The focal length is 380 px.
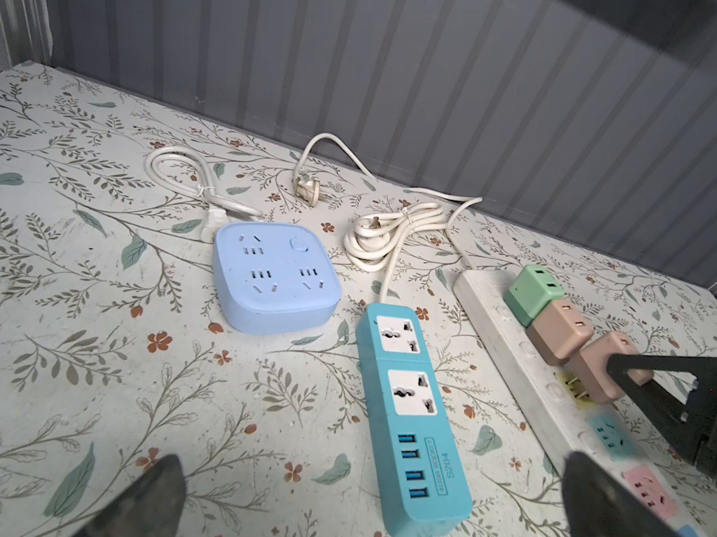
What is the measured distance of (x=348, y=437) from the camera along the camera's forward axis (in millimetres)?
277

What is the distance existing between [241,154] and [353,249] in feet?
0.672

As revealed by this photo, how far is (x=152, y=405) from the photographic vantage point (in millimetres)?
251

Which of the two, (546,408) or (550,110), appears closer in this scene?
(546,408)

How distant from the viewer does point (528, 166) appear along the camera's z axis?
589 mm

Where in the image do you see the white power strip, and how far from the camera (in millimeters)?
(492, 318), 376 millimeters

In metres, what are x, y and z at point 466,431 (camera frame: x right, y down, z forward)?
(0.089, 0.125, 0.310)

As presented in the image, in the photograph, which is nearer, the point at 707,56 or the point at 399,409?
the point at 399,409

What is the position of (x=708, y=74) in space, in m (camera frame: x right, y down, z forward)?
(0.477, -0.248, 0.492)

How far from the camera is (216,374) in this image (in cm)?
27.8

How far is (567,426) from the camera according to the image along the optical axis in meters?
0.307

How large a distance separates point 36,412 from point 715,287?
3.333ft

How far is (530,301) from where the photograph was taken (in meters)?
0.367

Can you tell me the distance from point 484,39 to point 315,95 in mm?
236

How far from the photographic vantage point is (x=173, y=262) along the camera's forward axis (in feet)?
1.096

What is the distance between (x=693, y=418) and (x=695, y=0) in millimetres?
492

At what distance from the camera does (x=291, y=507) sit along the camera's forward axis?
9.28 inches
